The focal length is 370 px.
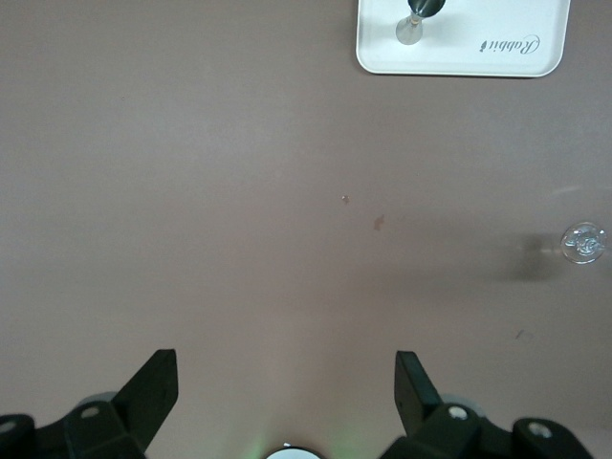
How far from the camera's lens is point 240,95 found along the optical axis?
59.7cm

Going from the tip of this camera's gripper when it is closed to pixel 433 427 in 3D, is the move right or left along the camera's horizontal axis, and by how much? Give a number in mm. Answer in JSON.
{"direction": "right", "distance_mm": 44}

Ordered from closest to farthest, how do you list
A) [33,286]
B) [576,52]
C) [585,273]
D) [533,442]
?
[533,442] → [576,52] → [585,273] → [33,286]

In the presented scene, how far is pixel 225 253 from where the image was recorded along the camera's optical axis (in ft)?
2.113

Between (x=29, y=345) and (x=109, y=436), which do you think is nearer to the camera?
(x=109, y=436)

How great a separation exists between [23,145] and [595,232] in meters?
0.969

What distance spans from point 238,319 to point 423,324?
1.066 ft

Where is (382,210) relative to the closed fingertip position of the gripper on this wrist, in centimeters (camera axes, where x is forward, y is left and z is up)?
(45.0, -13.3, 10.0)

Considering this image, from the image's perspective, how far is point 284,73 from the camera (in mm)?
587

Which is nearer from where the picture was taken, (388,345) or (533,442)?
(533,442)

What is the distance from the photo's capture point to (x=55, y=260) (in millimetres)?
666

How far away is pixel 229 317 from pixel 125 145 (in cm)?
34.5

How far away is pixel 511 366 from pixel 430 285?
0.681 ft

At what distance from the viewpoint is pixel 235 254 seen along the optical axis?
64.3 cm

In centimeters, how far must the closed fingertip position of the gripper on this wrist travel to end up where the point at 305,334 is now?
50.9

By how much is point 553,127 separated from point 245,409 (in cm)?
71.6

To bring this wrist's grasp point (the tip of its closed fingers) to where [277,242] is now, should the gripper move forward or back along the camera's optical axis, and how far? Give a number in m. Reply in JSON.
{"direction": "forward", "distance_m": 0.470}

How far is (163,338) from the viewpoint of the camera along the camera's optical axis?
67.9 cm

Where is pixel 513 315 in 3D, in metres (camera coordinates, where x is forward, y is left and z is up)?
(0.629, -0.351, -0.139)

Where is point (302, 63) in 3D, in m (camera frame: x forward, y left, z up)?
(0.583, 0.010, 0.268)

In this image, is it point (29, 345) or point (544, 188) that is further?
point (29, 345)

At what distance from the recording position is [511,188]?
59.5cm

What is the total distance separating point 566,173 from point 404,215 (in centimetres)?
26.3

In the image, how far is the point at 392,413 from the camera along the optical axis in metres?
0.674

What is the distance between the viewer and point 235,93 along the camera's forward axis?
1.959ft

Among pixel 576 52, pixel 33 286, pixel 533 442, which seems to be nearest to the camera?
pixel 533 442

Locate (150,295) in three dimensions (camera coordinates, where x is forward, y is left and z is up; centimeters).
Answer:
(66.6, 28.6, -11.3)
